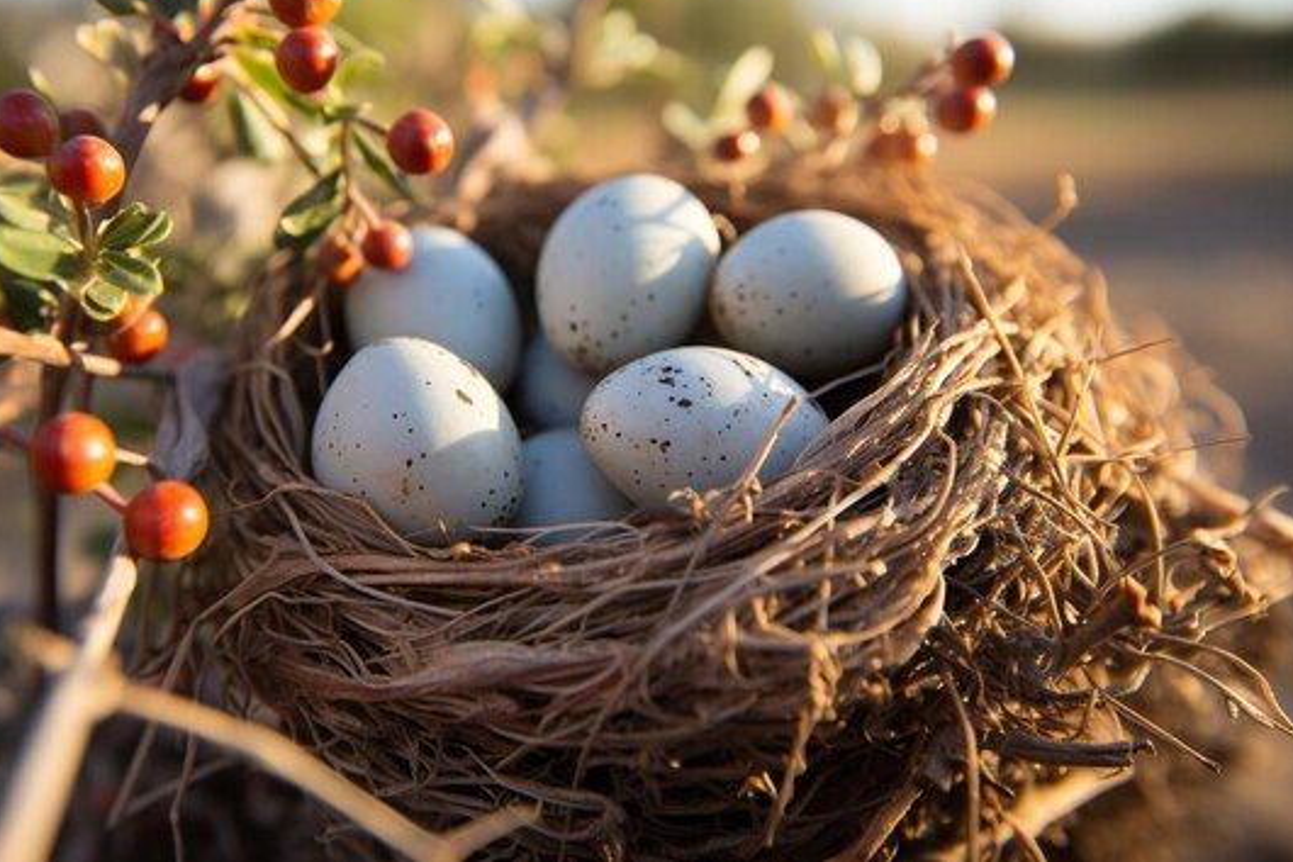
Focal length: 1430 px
width (the speckled egg at (692, 422)) ... 1.8 cm.
the cluster of eggs at (600, 366) or the speckled egg at (692, 422) nearer camera ... The speckled egg.
the cluster of eggs at (600, 366) real-world length ... 8.3 cm.
